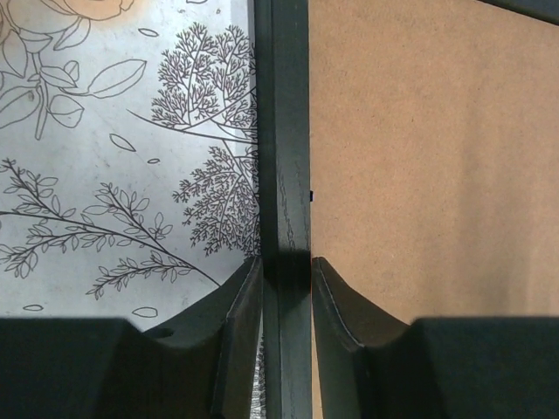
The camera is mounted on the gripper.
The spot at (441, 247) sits 0.200 m from the camera.
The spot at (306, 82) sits 0.147 m from the camera.
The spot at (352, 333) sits 0.072 m from the camera.
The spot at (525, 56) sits 0.207 m from the camera.
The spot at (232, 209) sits 0.146 m from the camera.
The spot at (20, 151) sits 0.112 m from the camera.
